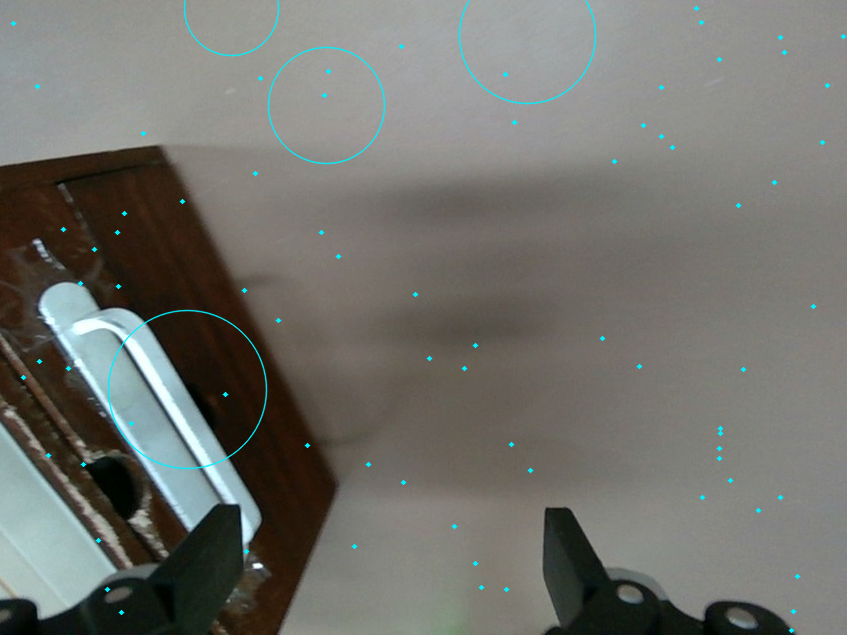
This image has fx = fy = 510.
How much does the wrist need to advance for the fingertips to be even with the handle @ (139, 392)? 15.2 centimetres
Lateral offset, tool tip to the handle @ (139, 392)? left by 16.4 centimetres
